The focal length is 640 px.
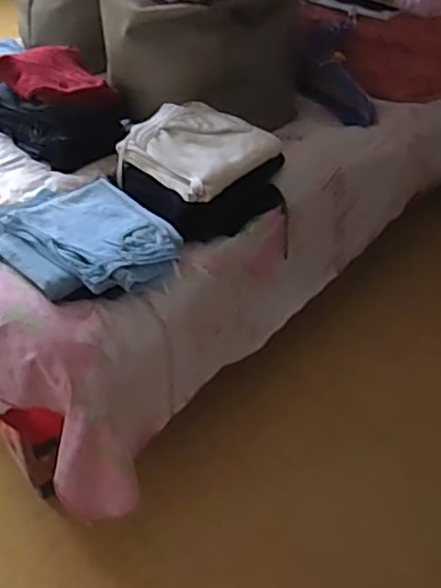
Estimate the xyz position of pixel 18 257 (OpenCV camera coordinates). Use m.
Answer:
(-0.411, -0.074, 1.290)

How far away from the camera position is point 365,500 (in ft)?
5.760

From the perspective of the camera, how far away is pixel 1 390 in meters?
1.216

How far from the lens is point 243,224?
1468mm

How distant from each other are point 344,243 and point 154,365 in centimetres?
77.3

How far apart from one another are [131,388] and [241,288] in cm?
37.9

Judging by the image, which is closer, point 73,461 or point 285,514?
point 73,461

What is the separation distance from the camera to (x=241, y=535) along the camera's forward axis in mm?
1661

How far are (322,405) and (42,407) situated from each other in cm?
96.6

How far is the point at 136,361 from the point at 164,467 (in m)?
0.522

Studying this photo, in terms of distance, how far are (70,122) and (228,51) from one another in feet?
1.476

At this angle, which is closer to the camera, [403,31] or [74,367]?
[74,367]

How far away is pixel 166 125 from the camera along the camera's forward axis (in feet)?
4.860

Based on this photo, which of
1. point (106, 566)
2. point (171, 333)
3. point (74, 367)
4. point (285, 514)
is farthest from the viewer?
point (285, 514)

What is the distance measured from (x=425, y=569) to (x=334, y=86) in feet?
4.062

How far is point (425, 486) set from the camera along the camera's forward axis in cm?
179.1

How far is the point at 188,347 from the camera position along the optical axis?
1.432 meters

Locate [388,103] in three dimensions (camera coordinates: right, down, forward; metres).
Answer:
(0.522, -0.594, 1.965)

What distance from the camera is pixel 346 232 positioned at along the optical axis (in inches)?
72.07

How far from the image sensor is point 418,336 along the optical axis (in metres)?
2.280

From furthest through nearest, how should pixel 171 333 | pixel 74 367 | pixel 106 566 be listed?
pixel 106 566, pixel 171 333, pixel 74 367

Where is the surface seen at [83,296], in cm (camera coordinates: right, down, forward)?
(-26.9, 0.3, 125.3)

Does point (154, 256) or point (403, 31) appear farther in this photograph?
point (403, 31)
